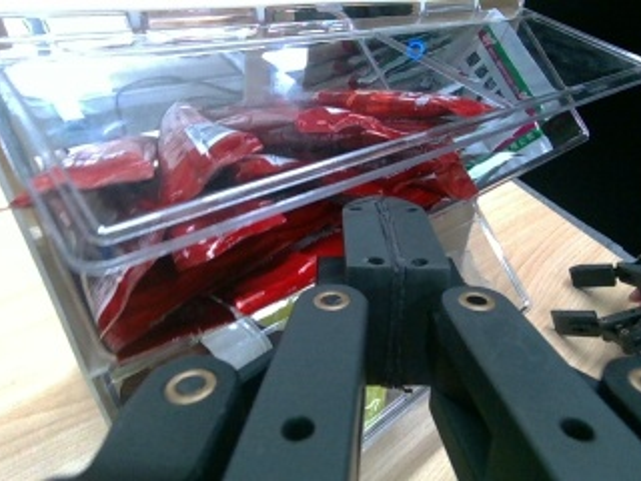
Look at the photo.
Quick one: the point at (519, 341) nearer the lens than the red packets seen at (243, 239)? True or false? -> True.
Camera distance of the tilted-open bin seen at (227, 151)? -> About 0.106 m.
I need to know if the point at (579, 273) is closer than 0.2 m to the camera. True or false? -> False.
Range to the point at (535, 251)? -> About 0.481 m.
How far into the scene is the point at (283, 359), counting from the camera? -> About 0.062 m.
In terms of depth, which comes first from the camera: the point at (601, 413) or the point at (91, 297)? -> The point at (601, 413).
Could you tell me how far apart the tilted-open bin seen at (227, 151) and the red packets seen at (243, 239) really are? -> About 0.022 m.
Let me know the depth of the point at (475, 163). -> About 0.205 m.
